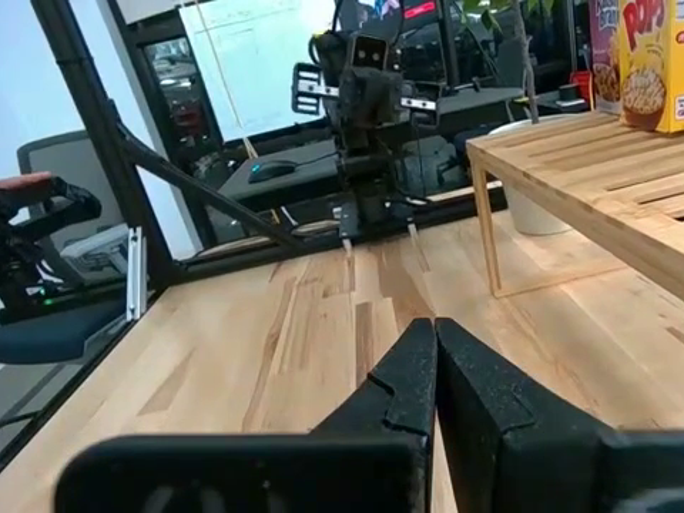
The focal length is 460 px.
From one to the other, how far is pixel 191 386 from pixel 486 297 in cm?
31.9

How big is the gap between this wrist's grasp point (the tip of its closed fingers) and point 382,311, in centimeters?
41.8

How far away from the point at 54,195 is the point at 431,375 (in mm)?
911

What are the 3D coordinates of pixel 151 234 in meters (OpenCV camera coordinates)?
(-0.301, -0.035, 0.776)

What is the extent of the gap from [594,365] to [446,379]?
0.321m

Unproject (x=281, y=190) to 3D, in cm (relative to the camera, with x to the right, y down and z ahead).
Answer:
(-13.9, -15.6, 111.5)

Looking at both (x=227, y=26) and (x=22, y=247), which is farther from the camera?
(x=227, y=26)

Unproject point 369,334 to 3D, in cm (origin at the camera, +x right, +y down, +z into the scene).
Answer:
(3.0, 8.1, 48.2)

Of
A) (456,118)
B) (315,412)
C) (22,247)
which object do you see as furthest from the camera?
(456,118)

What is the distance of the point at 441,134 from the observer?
1108 millimetres

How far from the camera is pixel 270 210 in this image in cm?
113.0

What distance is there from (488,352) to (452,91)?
1394 millimetres

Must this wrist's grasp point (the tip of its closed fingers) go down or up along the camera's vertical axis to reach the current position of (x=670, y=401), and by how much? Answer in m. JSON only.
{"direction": "down", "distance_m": 0.079}

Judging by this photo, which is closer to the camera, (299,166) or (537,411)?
(537,411)

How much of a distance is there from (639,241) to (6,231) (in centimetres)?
89.1

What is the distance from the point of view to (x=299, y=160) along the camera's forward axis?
4.426 feet

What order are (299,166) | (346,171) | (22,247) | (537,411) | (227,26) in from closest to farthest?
(537,411)
(346,171)
(22,247)
(299,166)
(227,26)

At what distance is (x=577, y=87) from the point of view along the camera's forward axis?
220.0cm

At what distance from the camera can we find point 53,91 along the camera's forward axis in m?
2.405

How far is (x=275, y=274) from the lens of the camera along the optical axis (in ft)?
2.401

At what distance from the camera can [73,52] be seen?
0.684m

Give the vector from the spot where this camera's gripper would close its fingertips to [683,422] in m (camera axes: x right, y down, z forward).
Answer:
(0.195, 0.087, 0.163)

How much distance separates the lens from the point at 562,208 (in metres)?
0.235

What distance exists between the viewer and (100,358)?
60.4 cm

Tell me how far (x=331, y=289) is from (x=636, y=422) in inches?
15.65

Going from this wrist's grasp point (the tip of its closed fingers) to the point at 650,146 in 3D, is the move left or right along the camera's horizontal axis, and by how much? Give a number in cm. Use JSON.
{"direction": "right", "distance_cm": 16.9}

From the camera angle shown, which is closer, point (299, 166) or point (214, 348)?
point (214, 348)
